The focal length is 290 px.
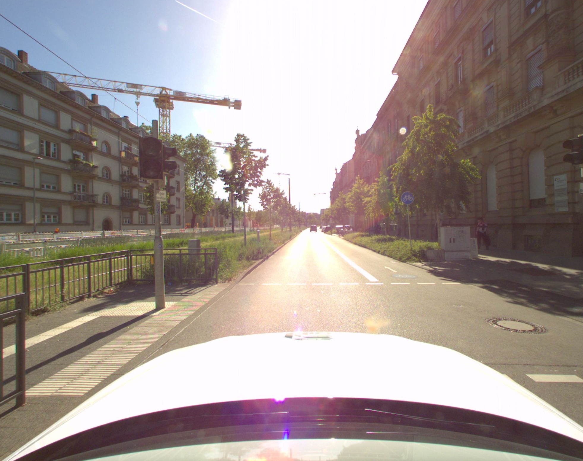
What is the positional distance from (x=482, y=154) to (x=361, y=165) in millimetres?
43659

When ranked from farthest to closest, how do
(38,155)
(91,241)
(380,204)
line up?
(38,155) > (380,204) > (91,241)

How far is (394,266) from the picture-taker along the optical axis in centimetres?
1100

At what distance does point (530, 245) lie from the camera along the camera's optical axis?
13.4 meters

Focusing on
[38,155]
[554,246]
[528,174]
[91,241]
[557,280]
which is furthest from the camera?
[38,155]

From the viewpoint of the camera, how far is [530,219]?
1309 centimetres

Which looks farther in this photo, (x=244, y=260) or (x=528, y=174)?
(x=528, y=174)

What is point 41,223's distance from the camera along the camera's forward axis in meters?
28.1

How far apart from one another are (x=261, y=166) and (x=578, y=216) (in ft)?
45.4

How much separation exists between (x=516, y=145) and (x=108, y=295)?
710 inches

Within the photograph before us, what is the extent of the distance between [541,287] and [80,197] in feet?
129

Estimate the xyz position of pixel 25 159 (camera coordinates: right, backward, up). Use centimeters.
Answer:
(-2347, -2638, 623)

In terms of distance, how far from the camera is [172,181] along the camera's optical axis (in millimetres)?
53042

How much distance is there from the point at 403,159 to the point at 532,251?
719 centimetres

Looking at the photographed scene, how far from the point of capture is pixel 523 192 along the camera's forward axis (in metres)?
13.6

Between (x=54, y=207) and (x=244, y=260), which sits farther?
(x=54, y=207)

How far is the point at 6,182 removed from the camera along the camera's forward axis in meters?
25.1

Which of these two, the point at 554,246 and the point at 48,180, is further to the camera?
the point at 48,180

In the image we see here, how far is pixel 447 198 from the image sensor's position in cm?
1271

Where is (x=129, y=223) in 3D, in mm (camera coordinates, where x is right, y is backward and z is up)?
(-22451, -41115, 957)

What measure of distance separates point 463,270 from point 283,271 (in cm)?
598

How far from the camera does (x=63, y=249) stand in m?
17.2

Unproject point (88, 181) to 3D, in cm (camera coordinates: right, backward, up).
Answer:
(-2295, -3362, 547)
